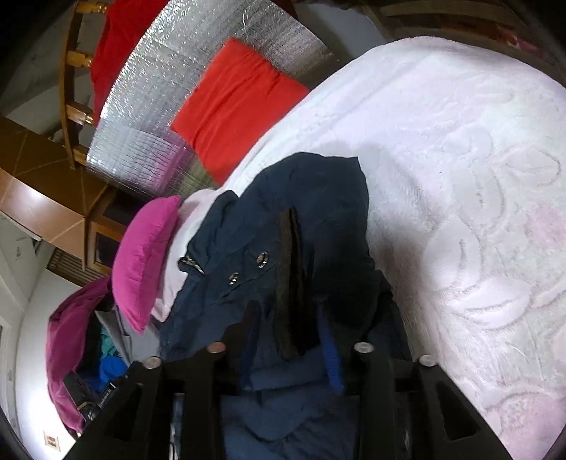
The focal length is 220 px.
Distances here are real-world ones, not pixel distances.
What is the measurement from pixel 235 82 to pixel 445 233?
2.137 feet

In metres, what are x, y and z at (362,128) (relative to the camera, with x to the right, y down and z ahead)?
(0.091, -0.145, 0.222)

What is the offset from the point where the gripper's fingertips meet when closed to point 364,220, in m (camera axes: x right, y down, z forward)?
(0.049, -0.055, 0.003)

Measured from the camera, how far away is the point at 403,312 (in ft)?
0.412

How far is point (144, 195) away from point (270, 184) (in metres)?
0.910

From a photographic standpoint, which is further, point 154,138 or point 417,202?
point 154,138

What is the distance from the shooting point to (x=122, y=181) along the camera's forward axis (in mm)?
758

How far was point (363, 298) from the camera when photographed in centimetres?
11.1

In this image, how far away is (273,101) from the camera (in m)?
0.476

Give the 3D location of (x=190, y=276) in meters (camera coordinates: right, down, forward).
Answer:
(-0.178, 0.050, 0.376)

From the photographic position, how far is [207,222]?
0.348 meters

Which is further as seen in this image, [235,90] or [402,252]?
[235,90]

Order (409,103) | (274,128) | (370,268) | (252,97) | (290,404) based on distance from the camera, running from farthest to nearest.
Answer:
(252,97) → (274,128) → (409,103) → (290,404) → (370,268)

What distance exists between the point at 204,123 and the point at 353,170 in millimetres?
620

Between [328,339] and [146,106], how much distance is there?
3.010ft

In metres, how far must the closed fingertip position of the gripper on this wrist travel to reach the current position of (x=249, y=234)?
0.155

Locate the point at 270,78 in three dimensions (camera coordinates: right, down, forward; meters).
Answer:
(-0.045, -0.464, 0.459)

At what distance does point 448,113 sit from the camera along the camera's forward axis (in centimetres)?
13.5

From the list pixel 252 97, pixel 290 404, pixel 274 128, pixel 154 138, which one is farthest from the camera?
pixel 154 138

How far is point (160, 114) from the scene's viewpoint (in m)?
0.601

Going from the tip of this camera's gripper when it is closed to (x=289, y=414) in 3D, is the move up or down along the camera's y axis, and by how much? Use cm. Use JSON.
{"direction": "down", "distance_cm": 9.2}

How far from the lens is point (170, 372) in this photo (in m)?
0.065

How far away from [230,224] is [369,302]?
23.6 centimetres

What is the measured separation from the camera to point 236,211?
0.966ft

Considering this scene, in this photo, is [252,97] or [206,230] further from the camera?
[252,97]

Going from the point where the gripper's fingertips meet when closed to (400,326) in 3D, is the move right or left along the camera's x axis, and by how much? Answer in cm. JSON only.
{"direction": "right", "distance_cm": 6.4}

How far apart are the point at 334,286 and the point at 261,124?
0.527 m
